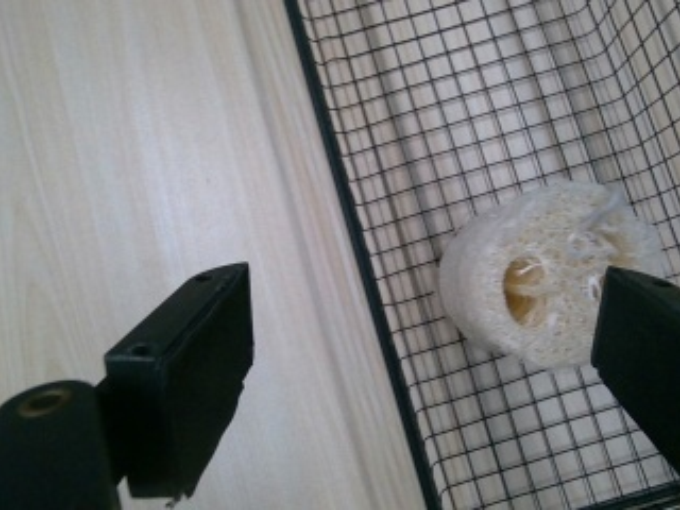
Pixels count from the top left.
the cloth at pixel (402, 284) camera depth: not found
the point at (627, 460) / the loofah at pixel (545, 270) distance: 0.14 m
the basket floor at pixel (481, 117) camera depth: 0.23 m
